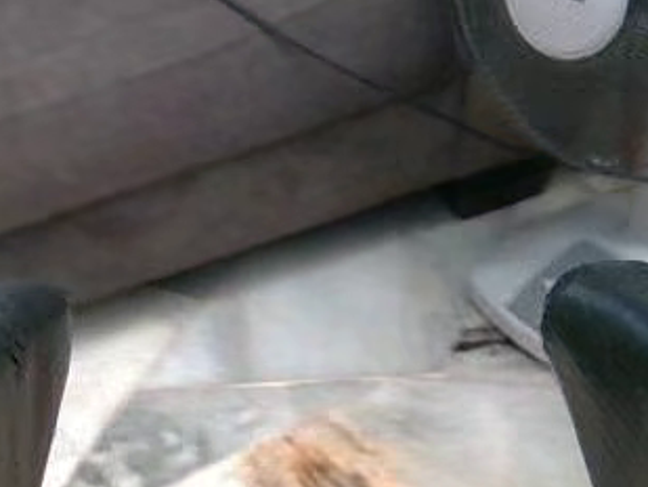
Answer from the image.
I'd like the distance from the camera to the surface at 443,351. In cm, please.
86.4 cm
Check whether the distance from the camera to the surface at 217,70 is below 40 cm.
no
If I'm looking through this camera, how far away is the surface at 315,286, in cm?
94.7 cm
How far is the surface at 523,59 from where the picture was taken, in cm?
65.7 cm
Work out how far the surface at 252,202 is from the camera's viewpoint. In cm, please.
84.7 cm
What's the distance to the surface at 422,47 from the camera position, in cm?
78.8 cm
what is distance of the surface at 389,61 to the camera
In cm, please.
78.4 cm
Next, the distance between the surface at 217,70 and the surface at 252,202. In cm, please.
16.5 cm
